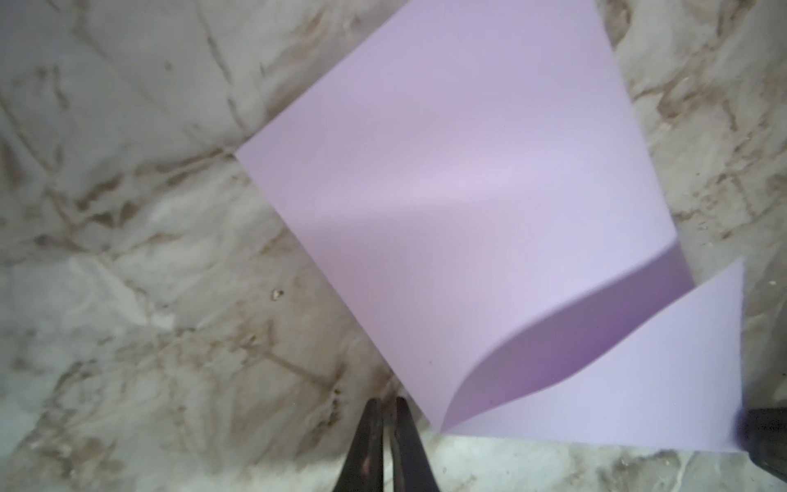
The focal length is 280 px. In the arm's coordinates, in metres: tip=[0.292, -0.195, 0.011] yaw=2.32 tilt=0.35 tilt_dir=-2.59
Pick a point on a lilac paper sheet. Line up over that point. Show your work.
Lilac paper sheet: at (455, 173)
Spot straight below the gripper: (384, 410)
Gap right in the picture: about 0.022 m
Gap up in the picture: about 0.077 m
Picture right, in the arm's axes = (cos(yaw), sin(yaw)) = (cos(2.32), sin(2.32)) = (-0.681, 0.732)
Picture up, in the arm's axes = (-sin(yaw), cos(yaw)) = (-0.732, -0.681)
Move = gap right * picture right + gap up * picture up = 0.022 * (-0.681, 0.732) + 0.077 * (-0.732, -0.681) = (-0.071, -0.036) m
Target = tip + move = (0.292, -0.195) + (-0.071, -0.036) = (0.221, -0.231) m
Length of the move = sqrt((-0.071)^2 + (-0.036)^2) = 0.080 m
Lined up before moving (within 0.02 m)? 0.080 >= 0.02, so no
